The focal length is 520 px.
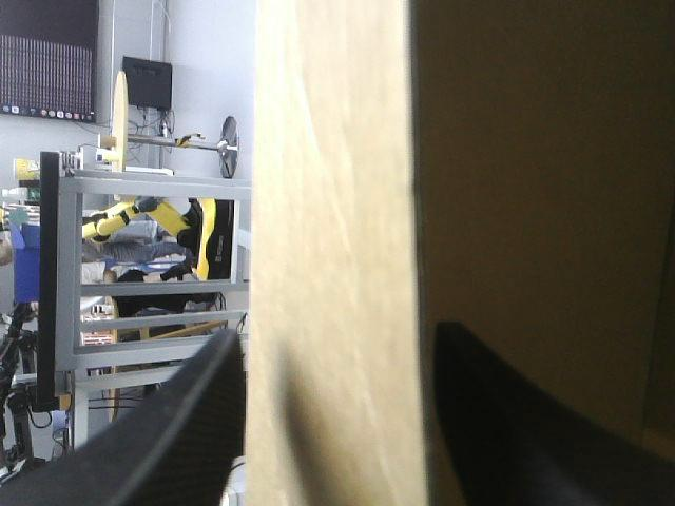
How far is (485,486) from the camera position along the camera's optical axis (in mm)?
87

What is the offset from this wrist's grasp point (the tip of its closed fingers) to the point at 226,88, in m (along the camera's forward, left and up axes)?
(3.967, 0.837, 1.119)

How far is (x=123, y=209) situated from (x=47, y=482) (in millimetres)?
3714

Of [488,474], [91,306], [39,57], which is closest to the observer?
[488,474]

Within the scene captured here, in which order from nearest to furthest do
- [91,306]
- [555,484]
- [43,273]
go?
[555,484]
[43,273]
[91,306]

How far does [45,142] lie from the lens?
5.152 metres

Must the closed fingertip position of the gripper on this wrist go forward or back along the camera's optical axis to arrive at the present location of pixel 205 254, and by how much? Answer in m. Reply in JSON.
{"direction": "forward", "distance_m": 3.458}

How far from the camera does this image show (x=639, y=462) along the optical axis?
66 mm

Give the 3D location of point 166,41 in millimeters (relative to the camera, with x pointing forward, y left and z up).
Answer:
(5643, 1794, 1994)

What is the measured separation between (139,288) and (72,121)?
2.841m

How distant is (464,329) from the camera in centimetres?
11.1

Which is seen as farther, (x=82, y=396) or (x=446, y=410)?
(x=82, y=396)

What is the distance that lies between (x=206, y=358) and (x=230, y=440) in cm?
2.0

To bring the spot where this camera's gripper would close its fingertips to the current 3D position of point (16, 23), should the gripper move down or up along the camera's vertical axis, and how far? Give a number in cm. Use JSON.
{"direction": "up", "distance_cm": 196.5}

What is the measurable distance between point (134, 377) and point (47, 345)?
35.9 cm

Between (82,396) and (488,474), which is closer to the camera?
(488,474)

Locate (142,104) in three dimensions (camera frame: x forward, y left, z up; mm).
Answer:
(5458, 1979, 1272)

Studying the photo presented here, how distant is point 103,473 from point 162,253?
472.6 cm

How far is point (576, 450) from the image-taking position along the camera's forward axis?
0.069 metres

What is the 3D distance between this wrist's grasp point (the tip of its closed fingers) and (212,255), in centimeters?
358.7

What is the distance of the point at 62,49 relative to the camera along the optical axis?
17.010 feet

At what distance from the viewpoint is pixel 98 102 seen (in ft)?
17.579

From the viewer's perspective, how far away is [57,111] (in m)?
5.186

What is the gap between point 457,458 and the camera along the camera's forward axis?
0.104m

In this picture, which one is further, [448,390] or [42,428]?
[42,428]

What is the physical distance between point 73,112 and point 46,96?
26.3cm

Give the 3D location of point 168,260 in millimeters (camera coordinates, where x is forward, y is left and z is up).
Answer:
(4528, 1429, -295)
